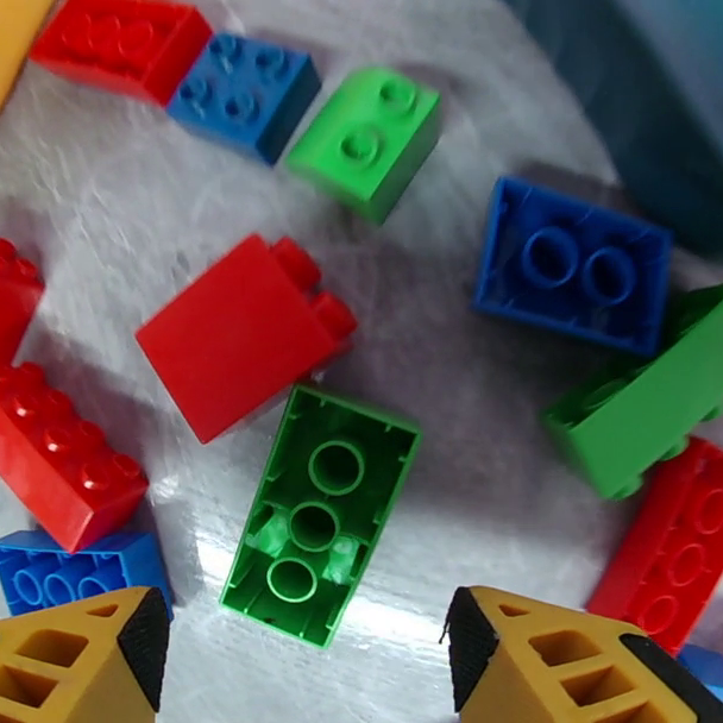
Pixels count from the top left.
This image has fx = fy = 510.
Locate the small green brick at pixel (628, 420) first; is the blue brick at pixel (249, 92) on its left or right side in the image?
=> left
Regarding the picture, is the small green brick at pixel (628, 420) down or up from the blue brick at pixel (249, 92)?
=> down
